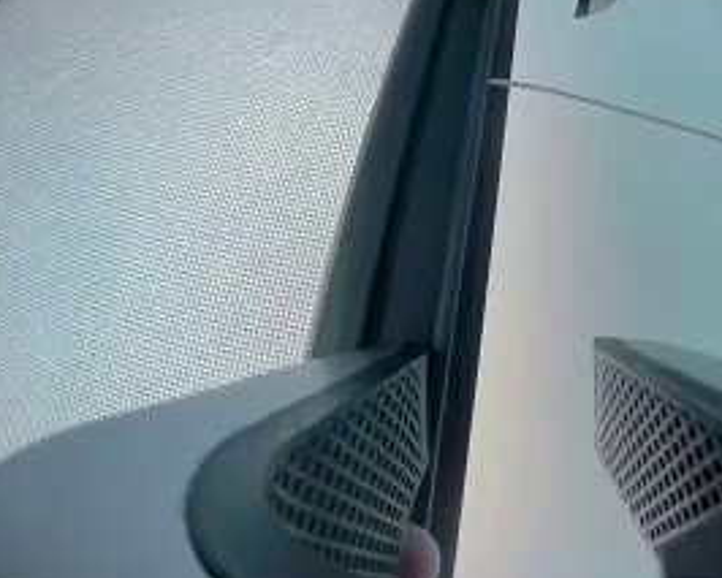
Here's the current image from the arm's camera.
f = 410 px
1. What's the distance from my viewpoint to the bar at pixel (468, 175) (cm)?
11.8
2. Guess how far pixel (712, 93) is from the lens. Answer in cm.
21.1
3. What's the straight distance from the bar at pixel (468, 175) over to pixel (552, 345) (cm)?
11.8
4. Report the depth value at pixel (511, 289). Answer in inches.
7.9
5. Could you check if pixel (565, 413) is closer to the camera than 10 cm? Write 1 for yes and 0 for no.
0
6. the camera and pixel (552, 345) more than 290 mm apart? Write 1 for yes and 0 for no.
0
